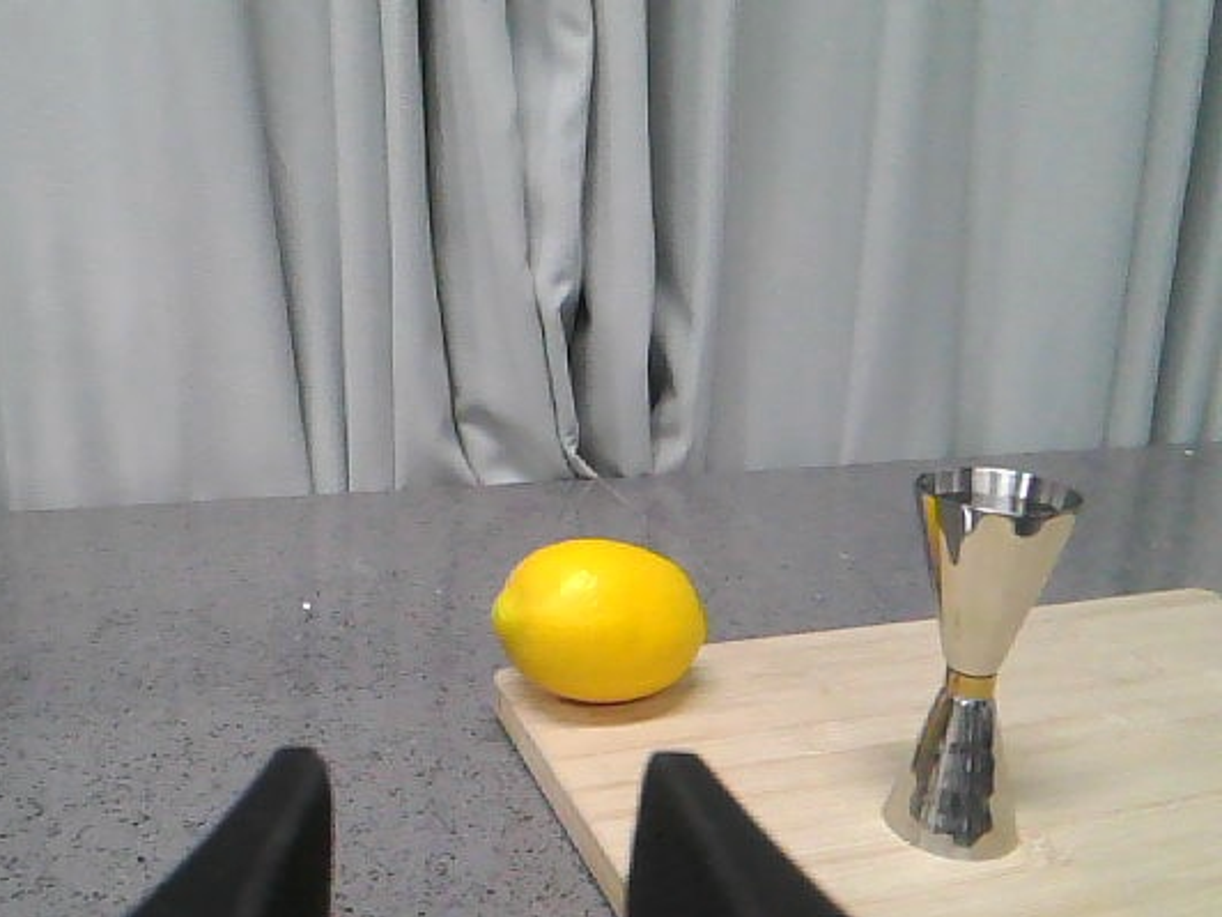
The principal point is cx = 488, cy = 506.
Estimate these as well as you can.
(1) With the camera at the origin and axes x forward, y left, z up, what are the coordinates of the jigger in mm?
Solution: (334, -149, -5)
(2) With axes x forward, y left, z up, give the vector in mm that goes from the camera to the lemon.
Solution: (416, -40, -42)
